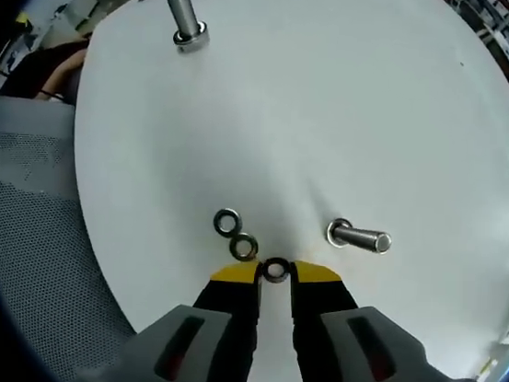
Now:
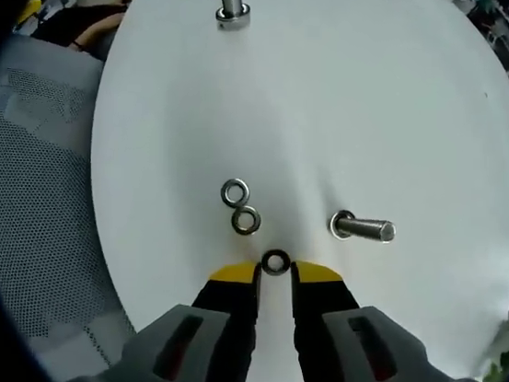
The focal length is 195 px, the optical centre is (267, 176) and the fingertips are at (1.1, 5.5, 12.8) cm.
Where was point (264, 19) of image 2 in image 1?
[225, 33]
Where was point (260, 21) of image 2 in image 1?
[221, 36]
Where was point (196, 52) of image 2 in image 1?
[161, 81]
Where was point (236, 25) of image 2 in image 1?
[196, 45]
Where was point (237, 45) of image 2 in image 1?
[200, 67]
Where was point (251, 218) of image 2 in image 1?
[248, 245]
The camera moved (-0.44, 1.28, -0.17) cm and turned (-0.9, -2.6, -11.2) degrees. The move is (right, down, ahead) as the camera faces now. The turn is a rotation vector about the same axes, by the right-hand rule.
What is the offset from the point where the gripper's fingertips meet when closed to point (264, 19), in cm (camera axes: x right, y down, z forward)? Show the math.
Same point in image 1: (225, 33)
Lens distortion: too large to triangulate
Depth: about 16.2 cm
Right of the camera: about -0.3 cm
Down from the camera: about -17.1 cm
Offset = (right, down, depth) - fingertips = (-0.3, -17.1, 16.2) - (1.1, 5.5, 12.8) = (-1.4, -22.6, 3.4) cm
If I closed now, would that point be between the fingertips? no
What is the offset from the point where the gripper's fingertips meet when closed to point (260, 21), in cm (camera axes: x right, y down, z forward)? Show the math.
Same point in image 1: (221, 36)
Lens distortion: too large to triangulate
Depth: about 16.1 cm
Right of the camera: about -0.7 cm
Down from the camera: about -16.7 cm
Offset = (right, down, depth) - fingertips = (-0.7, -16.7, 16.1) - (1.1, 5.5, 12.8) = (-1.8, -22.2, 3.3) cm
If I closed now, would that point be between the fingertips? no
